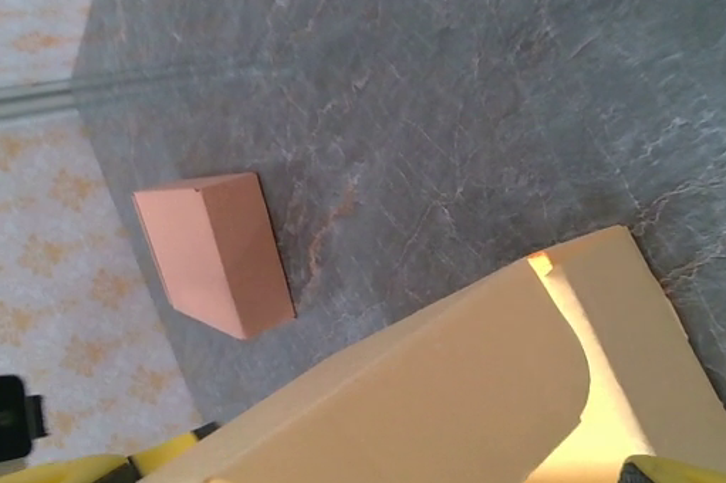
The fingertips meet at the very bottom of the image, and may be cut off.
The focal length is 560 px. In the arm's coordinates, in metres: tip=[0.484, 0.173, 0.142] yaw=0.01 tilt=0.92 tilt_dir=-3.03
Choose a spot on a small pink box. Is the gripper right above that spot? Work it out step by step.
Small pink box: at (213, 254)
Where the gripper would land: (708, 265)
Error right in the picture ≈ -0.254 m
Error up in the picture ≈ -0.090 m
Picture right, in the arm's axes = (cos(yaw), sin(yaw)) = (cos(0.01), sin(0.01)) = (1.000, 0.010)
Picture up, in the arm's axes = (-sin(yaw), cos(yaw)) = (-0.010, 1.000)
Move = error right × picture right + error up × picture up = -0.254 × (1.000, 0.010) + (-0.090) × (-0.010, 1.000) = (-0.253, -0.093) m
Target = tip + move = (0.484, 0.173) + (-0.253, -0.093) = (0.231, 0.080) m
Distance to move = √((-0.253)² + (-0.093)²) = 0.270 m
Lined up (within 0.02 m)? 0.270 ≥ 0.02, so no
